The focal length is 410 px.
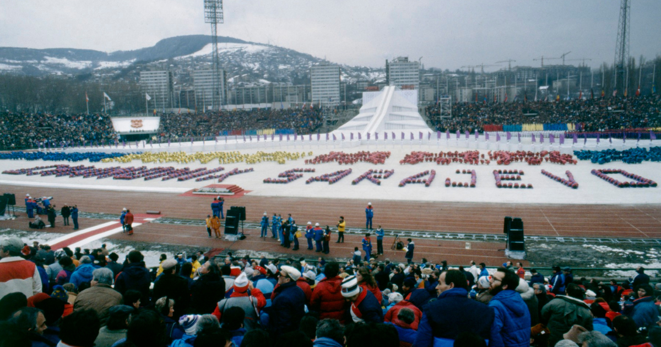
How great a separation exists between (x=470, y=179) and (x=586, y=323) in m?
22.8

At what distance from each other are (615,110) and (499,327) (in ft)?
212

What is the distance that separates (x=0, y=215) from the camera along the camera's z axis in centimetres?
1962

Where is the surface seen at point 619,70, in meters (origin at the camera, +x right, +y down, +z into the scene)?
(48.68, -17.37, 68.44)

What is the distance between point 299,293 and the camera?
14.8 ft

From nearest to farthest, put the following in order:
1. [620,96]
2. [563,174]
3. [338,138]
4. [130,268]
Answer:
[130,268] → [563,174] → [338,138] → [620,96]

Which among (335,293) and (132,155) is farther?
(132,155)

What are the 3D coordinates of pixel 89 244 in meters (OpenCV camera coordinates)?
(-8.99, 2.66, 15.19)

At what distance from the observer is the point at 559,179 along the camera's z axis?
24359 mm

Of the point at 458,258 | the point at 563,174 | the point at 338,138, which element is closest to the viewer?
the point at 458,258

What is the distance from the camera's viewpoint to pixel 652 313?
500 centimetres

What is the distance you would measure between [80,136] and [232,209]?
181ft

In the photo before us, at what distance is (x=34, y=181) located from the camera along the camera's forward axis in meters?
31.3

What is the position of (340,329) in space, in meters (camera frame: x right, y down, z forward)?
(0.08, 1.36, 3.55)

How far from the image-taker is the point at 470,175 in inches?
1081

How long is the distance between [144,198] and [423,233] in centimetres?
1667

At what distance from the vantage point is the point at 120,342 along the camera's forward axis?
3227 mm

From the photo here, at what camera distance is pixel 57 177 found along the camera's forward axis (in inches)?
1304

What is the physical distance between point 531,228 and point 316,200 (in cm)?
1065

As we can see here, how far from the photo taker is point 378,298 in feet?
16.0

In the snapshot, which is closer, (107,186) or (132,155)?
(107,186)

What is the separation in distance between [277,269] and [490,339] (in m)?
3.91

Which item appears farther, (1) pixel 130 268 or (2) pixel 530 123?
(2) pixel 530 123
